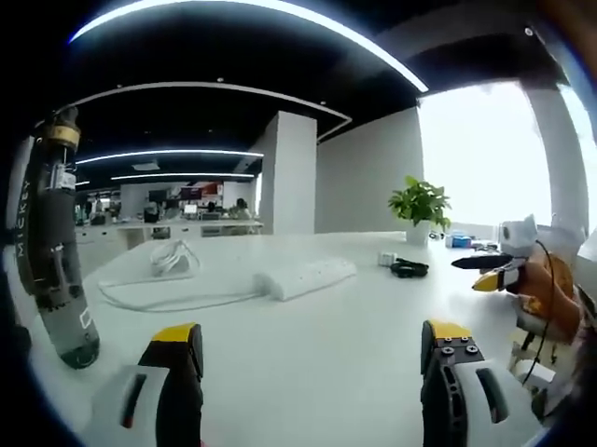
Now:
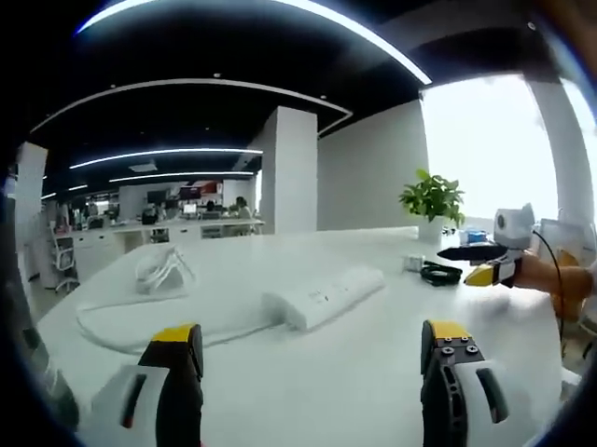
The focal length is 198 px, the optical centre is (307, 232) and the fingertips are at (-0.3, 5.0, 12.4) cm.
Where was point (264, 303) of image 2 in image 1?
[255, 280]
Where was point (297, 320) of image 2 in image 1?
[278, 293]
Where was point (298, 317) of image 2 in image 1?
[279, 290]
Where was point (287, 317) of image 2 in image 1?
[271, 290]
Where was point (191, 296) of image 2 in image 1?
[197, 277]
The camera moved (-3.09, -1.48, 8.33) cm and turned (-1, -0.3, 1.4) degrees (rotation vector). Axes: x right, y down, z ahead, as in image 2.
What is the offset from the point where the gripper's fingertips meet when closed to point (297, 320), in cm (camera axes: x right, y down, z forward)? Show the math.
Same point in image 1: (278, 293)
Lens distortion: too large to triangulate
Estimated depth ≈ 22.6 cm
Right of the camera ≈ -1.3 cm
Down from the camera ≈ 10.8 cm
Offset = (right, down, depth) - fingertips = (-1.3, 10.8, 22.6) - (-0.3, 5.0, 12.4) = (-1.0, 5.8, 10.2) cm
Is that point where the fingertips would close? no
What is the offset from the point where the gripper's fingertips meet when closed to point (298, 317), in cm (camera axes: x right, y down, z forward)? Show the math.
Same point in image 1: (279, 290)
Lens distortion: too large to triangulate
Estimated depth ≈ 22.5 cm
Right of the camera ≈ -1.1 cm
Down from the camera ≈ 10.3 cm
Offset = (right, down, depth) - fingertips = (-1.1, 10.3, 22.5) - (-0.3, 5.0, 12.4) = (-0.8, 5.3, 10.1) cm
Is that point where the fingertips would close? no
